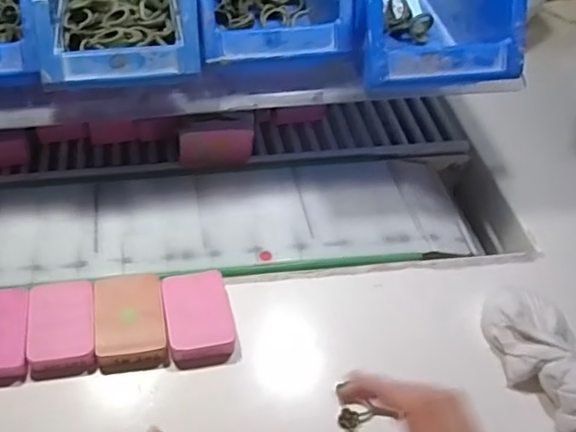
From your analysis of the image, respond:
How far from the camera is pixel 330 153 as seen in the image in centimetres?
58.9

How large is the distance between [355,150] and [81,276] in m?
0.302

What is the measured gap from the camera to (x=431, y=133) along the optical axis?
637mm

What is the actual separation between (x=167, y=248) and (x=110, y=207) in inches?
2.83

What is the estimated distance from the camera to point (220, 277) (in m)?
0.463

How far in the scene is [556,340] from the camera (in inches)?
17.90

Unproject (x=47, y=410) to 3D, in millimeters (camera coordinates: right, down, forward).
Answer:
(-176, 142, 388)

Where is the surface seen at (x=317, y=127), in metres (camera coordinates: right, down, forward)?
(0.026, -0.094, 0.623)

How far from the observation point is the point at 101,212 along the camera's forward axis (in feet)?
1.644

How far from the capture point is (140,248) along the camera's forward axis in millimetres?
482

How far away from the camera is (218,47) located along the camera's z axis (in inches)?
17.69

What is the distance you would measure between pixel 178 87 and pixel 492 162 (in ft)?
1.090

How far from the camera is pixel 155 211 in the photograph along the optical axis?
51.1 centimetres

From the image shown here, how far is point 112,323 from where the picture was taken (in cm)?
42.2

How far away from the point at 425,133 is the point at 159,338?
1.212 feet

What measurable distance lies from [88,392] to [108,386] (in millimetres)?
16

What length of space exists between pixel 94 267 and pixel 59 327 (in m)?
0.066

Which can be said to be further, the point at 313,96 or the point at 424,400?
the point at 313,96

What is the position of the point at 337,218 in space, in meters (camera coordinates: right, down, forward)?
(0.040, 0.002, 0.533)
